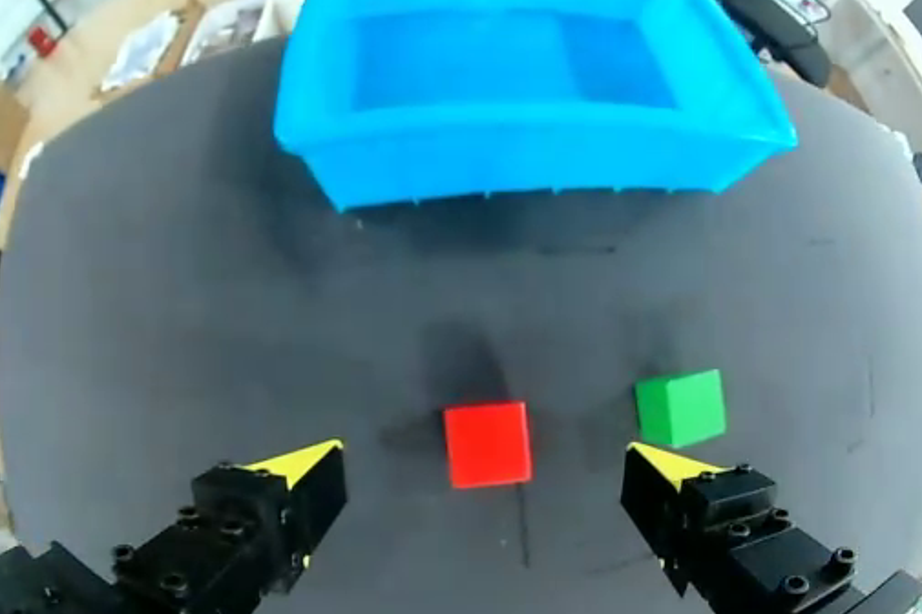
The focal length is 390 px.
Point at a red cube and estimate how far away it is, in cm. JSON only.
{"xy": [486, 444], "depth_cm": 13.6}
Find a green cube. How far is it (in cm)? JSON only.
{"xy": [683, 408], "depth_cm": 14.2}
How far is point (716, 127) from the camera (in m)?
0.126
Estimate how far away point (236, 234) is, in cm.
16.9
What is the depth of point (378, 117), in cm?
11.1
